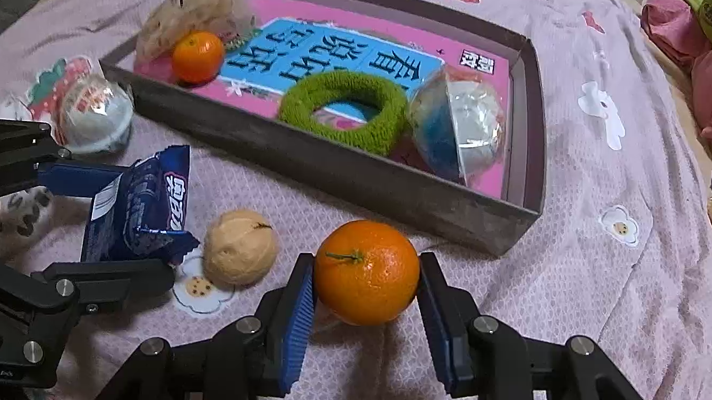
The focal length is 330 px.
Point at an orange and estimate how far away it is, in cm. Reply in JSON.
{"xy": [367, 265], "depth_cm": 10.0}
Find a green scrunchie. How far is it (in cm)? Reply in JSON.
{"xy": [313, 91], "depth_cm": 18.9}
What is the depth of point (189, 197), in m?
0.156
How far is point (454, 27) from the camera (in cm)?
29.2
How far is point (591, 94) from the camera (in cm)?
28.1
